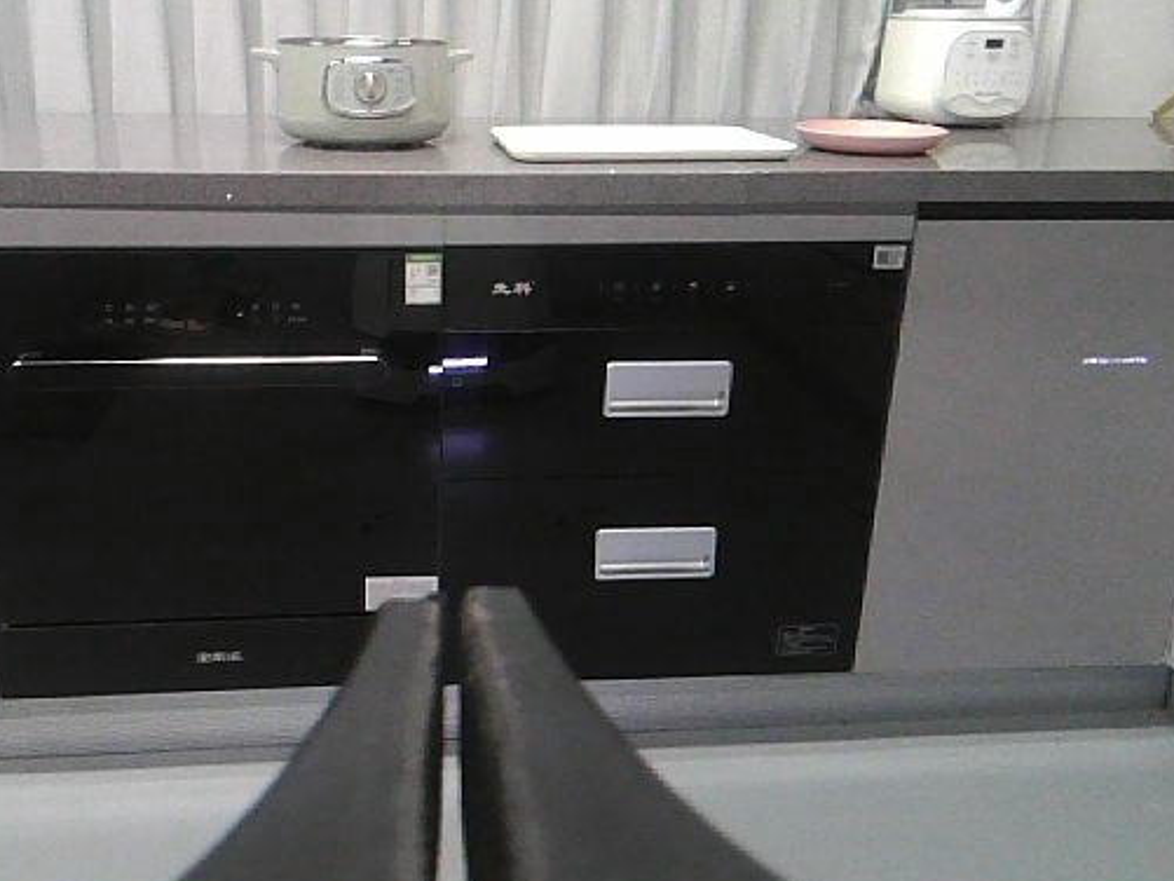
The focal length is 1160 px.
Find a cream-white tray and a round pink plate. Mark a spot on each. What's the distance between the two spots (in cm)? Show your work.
Cream-white tray: pixel (645, 141), depth ≈ 159.7 cm
Round pink plate: pixel (868, 134), depth ≈ 153.8 cm
Offset in the image plane ≈ 28.1 cm
Depth offset = 159.7 - 153.8 = 5.9 cm
Total distance = √(offset in the image plane² + depth offset²) = √(28.1² + 5.9²) = 28.7 cm
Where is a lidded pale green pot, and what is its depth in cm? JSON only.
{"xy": [364, 90], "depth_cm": 149.1}
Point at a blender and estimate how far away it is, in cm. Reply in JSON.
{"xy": [961, 8], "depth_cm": 185.4}
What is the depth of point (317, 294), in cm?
141.6
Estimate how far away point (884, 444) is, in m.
1.544
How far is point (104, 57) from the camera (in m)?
1.938
